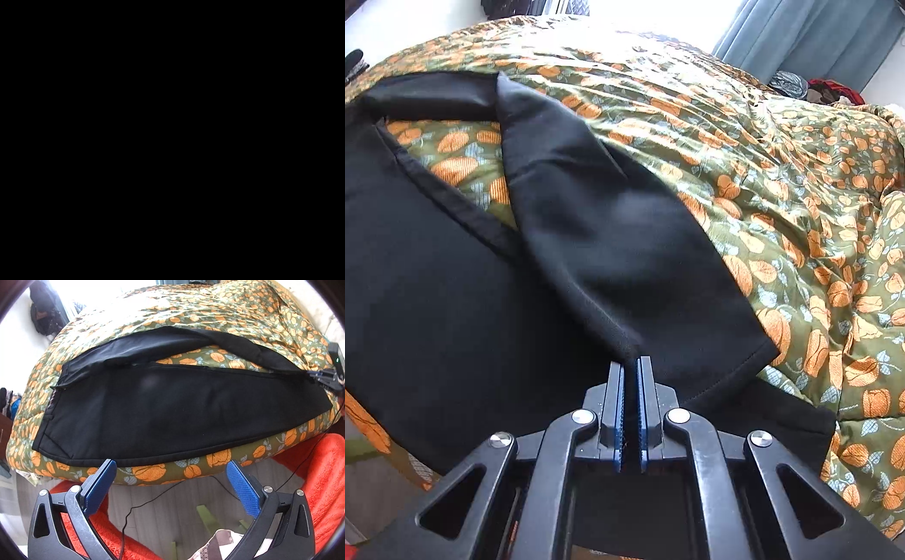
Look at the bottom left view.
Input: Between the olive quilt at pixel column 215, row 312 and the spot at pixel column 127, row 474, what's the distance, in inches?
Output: 30.1 inches
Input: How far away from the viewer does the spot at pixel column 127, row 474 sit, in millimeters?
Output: 213 millimeters
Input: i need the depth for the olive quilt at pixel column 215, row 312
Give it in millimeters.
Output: 475 millimeters
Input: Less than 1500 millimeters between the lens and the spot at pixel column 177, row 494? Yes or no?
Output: yes
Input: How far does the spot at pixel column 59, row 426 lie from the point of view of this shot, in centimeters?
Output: 23.8 centimeters
